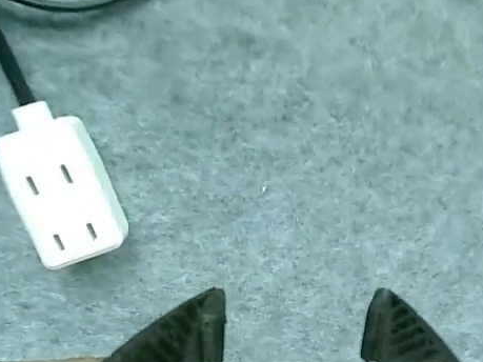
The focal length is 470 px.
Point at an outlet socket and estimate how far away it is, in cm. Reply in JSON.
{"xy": [60, 188], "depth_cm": 16.3}
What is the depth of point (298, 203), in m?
0.19
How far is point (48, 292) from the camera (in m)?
0.19
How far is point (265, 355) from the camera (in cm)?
21.0
